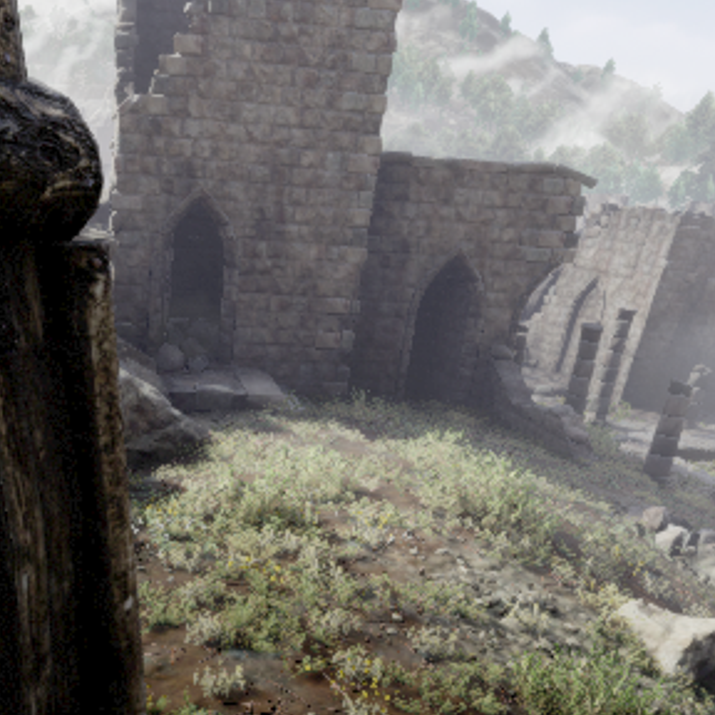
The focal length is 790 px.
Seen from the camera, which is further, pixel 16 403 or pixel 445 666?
pixel 445 666

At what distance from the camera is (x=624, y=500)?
17.6 meters

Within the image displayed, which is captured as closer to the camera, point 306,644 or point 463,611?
point 306,644

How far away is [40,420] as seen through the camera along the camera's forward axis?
8.32 feet

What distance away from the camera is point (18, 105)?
228 centimetres

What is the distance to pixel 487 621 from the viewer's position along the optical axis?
9034mm

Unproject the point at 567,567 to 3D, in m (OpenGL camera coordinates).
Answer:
(2.69, -2.83, -11.13)

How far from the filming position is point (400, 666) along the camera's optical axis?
6.56 meters

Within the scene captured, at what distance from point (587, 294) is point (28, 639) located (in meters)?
35.0

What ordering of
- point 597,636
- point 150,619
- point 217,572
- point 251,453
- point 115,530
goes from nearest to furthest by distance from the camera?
point 115,530, point 150,619, point 217,572, point 597,636, point 251,453

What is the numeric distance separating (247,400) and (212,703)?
11828mm

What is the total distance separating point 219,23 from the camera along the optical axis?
17.8 metres

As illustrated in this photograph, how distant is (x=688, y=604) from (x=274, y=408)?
863cm

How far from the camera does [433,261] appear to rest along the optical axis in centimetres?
2176

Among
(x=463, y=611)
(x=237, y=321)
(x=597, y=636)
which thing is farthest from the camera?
(x=237, y=321)

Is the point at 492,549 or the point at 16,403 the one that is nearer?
the point at 16,403

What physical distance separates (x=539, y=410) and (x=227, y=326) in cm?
786

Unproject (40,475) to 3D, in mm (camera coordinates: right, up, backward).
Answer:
(-1070, -395, -2526)

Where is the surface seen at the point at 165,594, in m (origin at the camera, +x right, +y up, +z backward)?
(-1.96, -2.44, -7.77)

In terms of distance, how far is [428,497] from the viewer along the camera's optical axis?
38.7 ft

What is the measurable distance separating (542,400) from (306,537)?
921 inches

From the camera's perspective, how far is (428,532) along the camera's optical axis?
10.9m

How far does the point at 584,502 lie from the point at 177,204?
1065 centimetres
